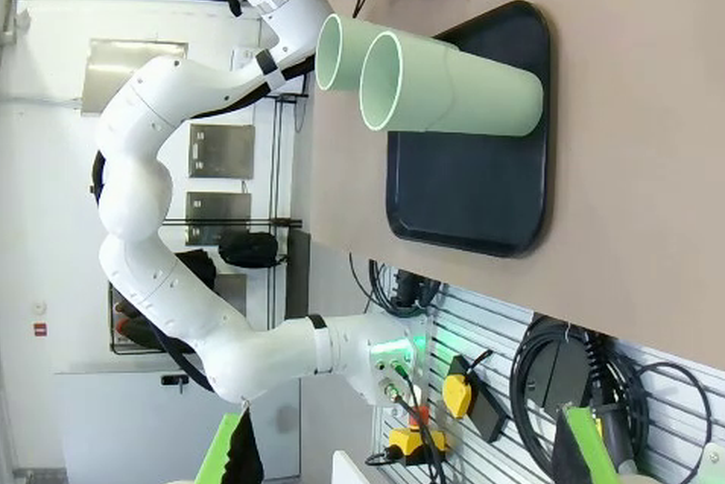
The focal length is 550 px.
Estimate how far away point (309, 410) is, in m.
4.213
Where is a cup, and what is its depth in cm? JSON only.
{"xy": [421, 85], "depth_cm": 42.6}
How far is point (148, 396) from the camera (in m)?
3.778
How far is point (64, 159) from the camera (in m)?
3.505
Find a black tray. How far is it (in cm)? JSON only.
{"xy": [461, 192], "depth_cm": 63.2}
